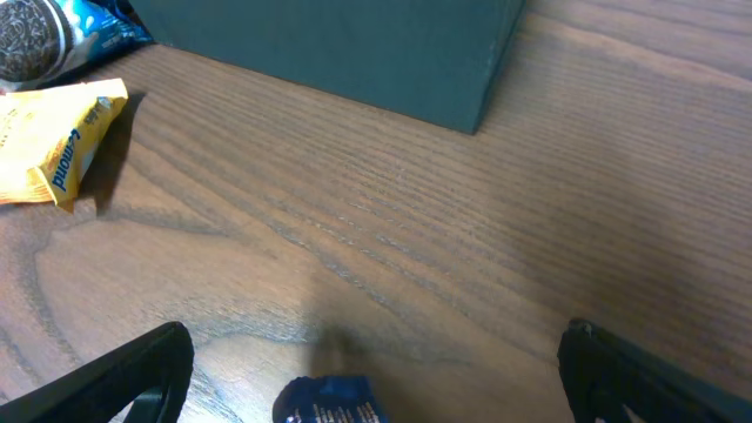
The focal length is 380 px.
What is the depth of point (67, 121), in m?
0.176
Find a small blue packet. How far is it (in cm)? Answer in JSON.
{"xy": [333, 398], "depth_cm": 11.9}
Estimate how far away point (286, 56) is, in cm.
19.6
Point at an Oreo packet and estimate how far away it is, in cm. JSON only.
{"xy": [61, 34], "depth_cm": 20.1}
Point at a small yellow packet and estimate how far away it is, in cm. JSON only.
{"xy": [55, 119], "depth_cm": 17.6}
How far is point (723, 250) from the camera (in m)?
0.154
